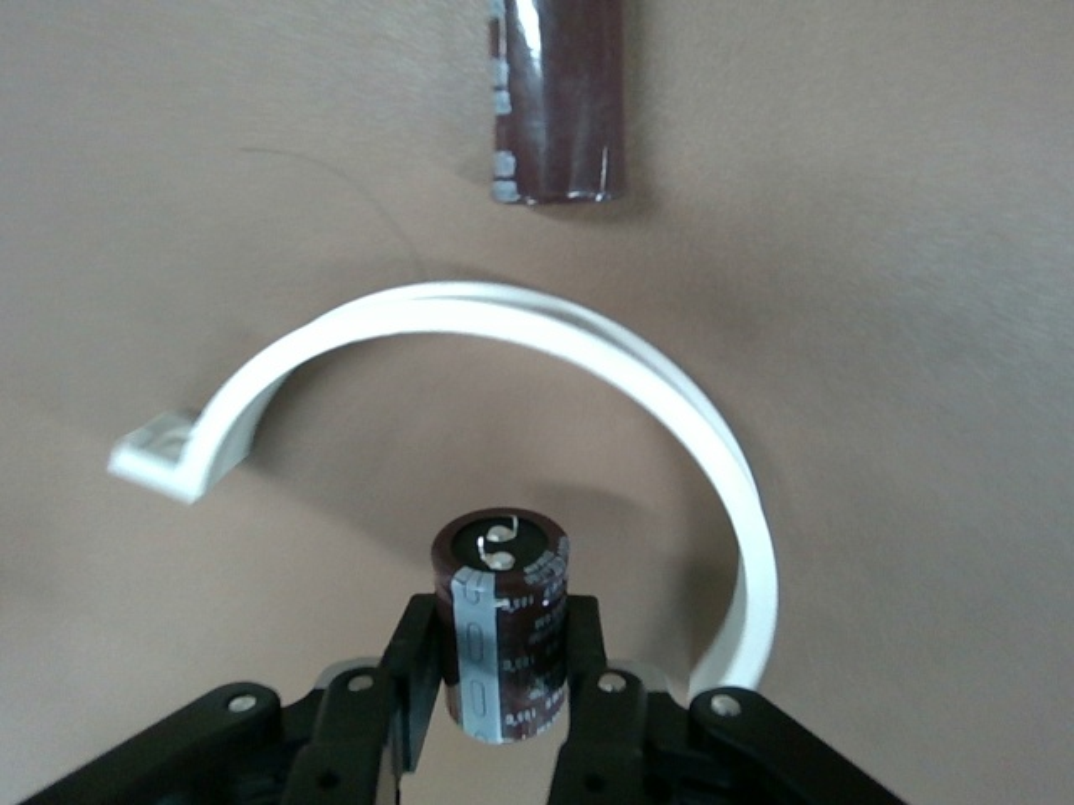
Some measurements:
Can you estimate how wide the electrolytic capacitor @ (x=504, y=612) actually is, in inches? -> Approximately 1.0in.
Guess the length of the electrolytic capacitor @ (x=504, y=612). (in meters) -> Roughly 0.051m at its longest.
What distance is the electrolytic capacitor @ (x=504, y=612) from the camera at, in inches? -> Looks like 5.1in.
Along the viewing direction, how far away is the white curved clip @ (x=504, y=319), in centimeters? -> Approximately 14.2cm.
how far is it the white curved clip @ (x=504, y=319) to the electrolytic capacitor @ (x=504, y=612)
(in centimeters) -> Approximately 6.1cm.
